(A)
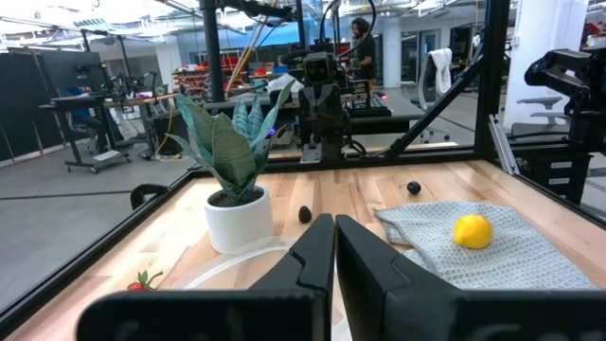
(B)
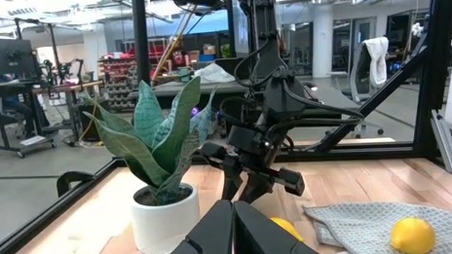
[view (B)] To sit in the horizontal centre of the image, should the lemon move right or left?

left

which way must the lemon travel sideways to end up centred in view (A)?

left

